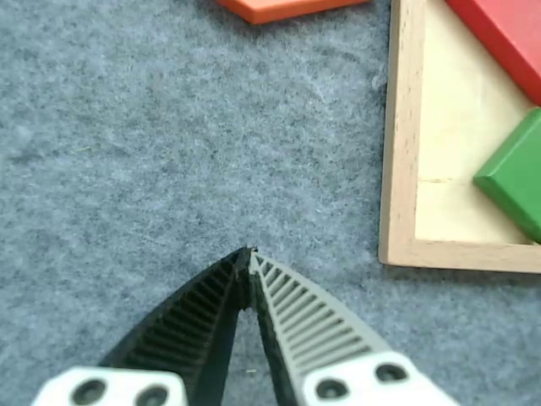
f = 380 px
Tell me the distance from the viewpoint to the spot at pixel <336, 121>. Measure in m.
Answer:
Approx. 0.136 m.
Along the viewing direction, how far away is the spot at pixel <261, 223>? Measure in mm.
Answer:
Approx. 131 mm.
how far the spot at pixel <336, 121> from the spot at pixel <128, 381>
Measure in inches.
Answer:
Approx. 4.0 in.
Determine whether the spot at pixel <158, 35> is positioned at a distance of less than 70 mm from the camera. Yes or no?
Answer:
No.
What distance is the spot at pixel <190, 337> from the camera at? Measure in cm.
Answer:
Approx. 9.0 cm.
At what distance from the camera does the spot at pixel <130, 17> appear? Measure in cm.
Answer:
Approx. 13.0 cm.
